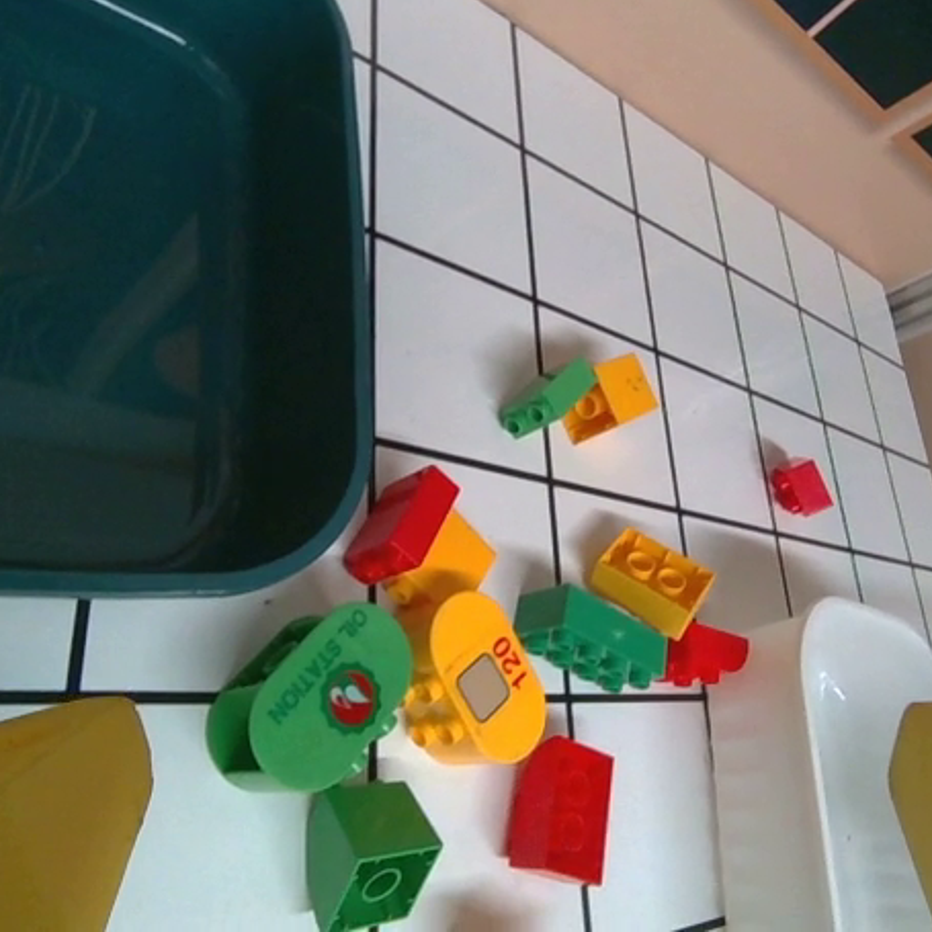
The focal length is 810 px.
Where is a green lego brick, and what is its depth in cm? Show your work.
Position in the image: (373, 844)
Endpoints: (307, 863), (439, 848)
Span in the image = √((439 − 307)² + (863 − 848)²) = 133 px
Actual span ≈ 4.2 cm
Distance from the camera = focal length × actual span ÷ span in the image = 810 × 4.2 ÷ 133 = 25.6 cm
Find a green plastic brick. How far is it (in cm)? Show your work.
Position in the image: (568, 625)
Endpoints: (518, 602), (663, 674)
Span in the image = √((663 − 518)² + (674 − 602)²) = 162 px
Actual span ≈ 7.0 cm
Distance from the camera = focal length × actual span ÷ span in the image = 810 × 7.0 ÷ 162 = 35.0 cm
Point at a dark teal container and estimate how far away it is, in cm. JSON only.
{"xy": [113, 359], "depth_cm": 26.5}
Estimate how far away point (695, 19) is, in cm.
50.4
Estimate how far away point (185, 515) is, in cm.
26.5
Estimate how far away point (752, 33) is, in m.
0.52
